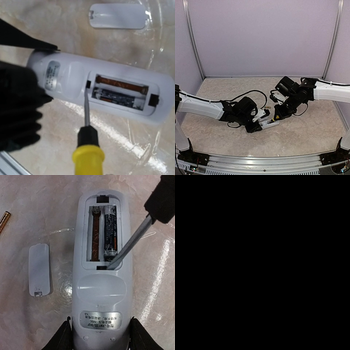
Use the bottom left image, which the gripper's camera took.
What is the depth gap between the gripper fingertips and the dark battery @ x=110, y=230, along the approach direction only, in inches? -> 1.2in
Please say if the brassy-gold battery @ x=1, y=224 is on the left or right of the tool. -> Left
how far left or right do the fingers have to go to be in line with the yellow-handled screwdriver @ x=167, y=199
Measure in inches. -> 0.9in right
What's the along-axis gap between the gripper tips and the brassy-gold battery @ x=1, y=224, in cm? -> 9.6cm
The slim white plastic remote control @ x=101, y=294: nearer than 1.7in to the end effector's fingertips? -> Yes
